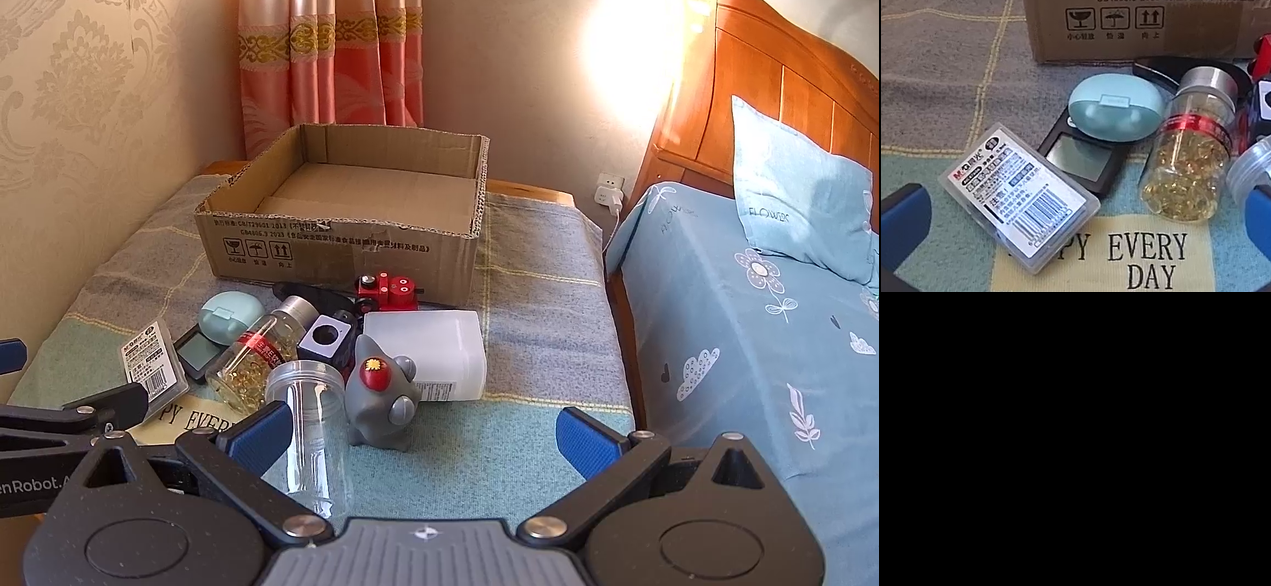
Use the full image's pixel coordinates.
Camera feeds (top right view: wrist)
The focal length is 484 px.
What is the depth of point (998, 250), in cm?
25.4
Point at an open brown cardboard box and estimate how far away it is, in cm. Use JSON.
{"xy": [1192, 10], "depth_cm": 32.8}
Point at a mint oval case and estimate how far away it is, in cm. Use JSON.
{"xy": [1116, 106], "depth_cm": 29.0}
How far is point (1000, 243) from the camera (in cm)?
24.9
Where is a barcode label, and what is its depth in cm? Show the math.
Location: (1019, 197)
Edge pixels: (987, 221), (1045, 161)
Size in pixels = sqrt((1045 - 987)**2 + (221 - 161)**2) = 83 px
True size ~ 4.8 cm
Distance from the camera = focal length * true size / size in pixels = 484 * 4.8 / 83 = 28.0 cm
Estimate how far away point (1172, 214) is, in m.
0.261
